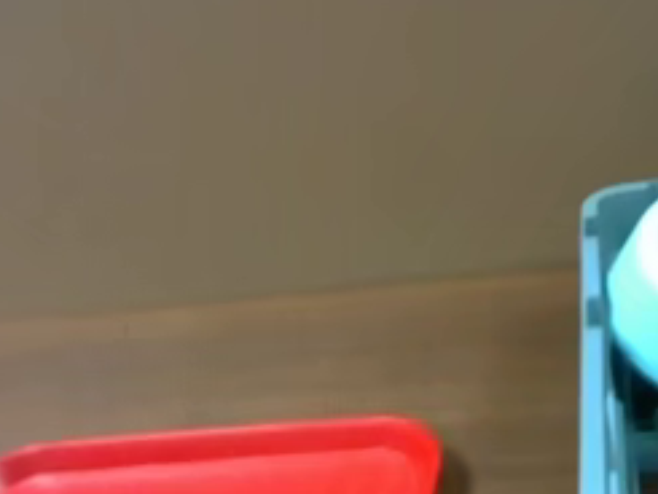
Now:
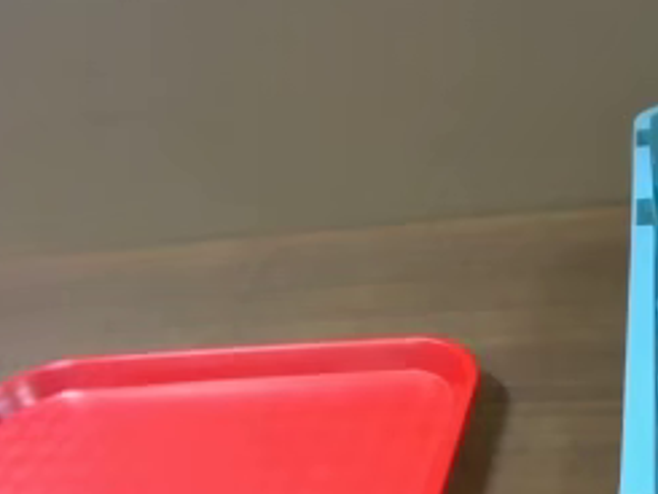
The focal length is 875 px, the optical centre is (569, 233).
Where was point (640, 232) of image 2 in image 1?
[589, 332]
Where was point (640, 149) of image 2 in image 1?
[588, 239]
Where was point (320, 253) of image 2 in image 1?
[282, 321]
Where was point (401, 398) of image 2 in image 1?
[368, 479]
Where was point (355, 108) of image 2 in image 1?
[313, 181]
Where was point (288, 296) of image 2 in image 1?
[252, 369]
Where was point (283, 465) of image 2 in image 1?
out of view
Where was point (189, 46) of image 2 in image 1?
[147, 124]
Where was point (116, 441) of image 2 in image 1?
out of view
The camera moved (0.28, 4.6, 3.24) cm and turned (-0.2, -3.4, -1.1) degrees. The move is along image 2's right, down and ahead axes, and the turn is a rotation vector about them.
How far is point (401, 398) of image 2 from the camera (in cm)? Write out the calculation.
Same point in image 1: (368, 479)
Lens distortion: small
Without the rotation = (368, 479) rotated by (0.2, 3.4, 1.1) degrees = (418, 469)
Shift in y = 469 - 398 = 71 px
Pixels from centre = 469 - 233 = 236 px
Depth = (focal length * move down - pixels from centre * move ahead) / shift = (875 * 4.6 - 236 * 3.24) / 71 = (4025 - 764.64) / 71 = 3260.36 / 71 = 45.9 cm
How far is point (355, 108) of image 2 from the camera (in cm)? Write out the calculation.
Same point in image 1: (313, 181)
Lens distortion: small
Without the rotation = (313, 181) rotated by (0.2, 3.4, 1.1) degrees = (369, 174)
Shift in y = 174 - 108 = 66 px
Pixels from centre = 174 - 233 = -59 px
Depth = (focal length * move down - pixels from centre * move ahead) / shift = (875 * 4.6 - (-59) * 3.24) / 66 = (4025 - (-191.16)) / 66 = 4216.16 / 66 = 63.9 cm
